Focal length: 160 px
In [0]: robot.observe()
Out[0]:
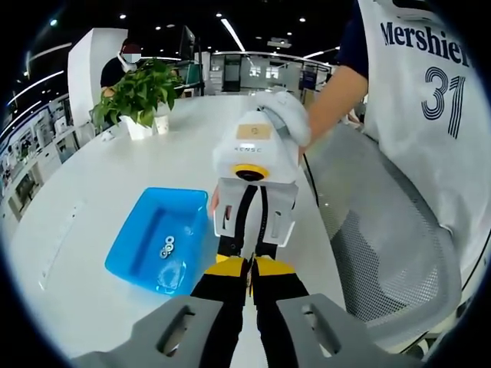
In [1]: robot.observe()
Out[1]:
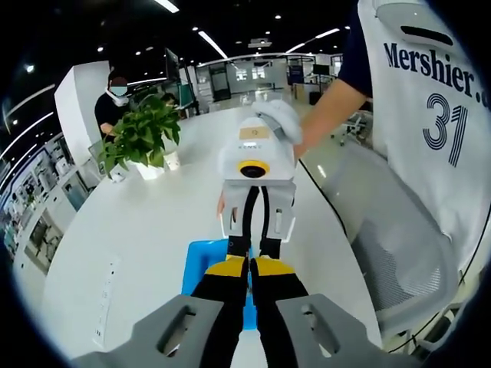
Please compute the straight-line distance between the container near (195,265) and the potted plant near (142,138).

My estimate is 430 mm.

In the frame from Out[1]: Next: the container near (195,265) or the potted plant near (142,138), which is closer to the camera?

It's the container.

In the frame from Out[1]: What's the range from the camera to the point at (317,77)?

I'd estimate 3821 mm.

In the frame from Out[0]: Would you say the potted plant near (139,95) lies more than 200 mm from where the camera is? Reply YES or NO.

YES

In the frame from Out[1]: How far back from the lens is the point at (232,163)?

Depth: 137 mm.

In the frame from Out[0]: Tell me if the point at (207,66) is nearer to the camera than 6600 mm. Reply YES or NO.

YES

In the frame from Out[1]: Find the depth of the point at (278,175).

The point at (278,175) sits about 153 mm away.

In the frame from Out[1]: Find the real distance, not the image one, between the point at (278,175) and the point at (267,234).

approx 63 mm

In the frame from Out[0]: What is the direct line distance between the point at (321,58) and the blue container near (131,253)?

Somewhere around 6393 mm.

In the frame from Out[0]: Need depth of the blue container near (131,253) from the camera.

Roughly 186 mm from the viewpoint.

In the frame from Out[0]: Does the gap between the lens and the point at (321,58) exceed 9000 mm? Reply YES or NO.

NO

